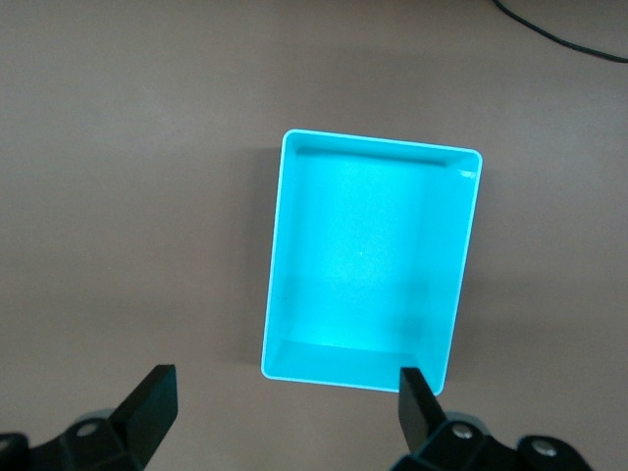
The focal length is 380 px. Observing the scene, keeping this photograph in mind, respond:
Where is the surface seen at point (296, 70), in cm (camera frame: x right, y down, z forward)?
(-2.7, -23.4, 53.1)

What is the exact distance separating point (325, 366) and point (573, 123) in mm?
491

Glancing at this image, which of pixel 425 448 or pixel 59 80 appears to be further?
pixel 59 80

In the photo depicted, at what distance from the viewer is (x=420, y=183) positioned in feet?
1.808

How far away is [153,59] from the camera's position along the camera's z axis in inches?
20.96

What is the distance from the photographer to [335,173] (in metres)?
0.551

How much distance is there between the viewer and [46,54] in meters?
0.534

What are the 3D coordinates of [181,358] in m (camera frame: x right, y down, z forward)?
(-0.214, 0.192, 0.597)

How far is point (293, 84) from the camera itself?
0.534 m

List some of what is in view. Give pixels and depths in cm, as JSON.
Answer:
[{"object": "bin", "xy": [277, 295], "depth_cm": 52.2}]

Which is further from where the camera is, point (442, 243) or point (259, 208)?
point (259, 208)

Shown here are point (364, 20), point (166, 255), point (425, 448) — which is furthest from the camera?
point (166, 255)

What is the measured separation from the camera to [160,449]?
2.038 feet

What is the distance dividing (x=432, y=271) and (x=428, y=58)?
11.79 inches

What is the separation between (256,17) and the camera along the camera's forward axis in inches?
20.56

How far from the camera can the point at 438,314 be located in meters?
0.516

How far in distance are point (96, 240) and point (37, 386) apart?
0.870 ft

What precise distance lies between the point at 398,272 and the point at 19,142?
0.592m
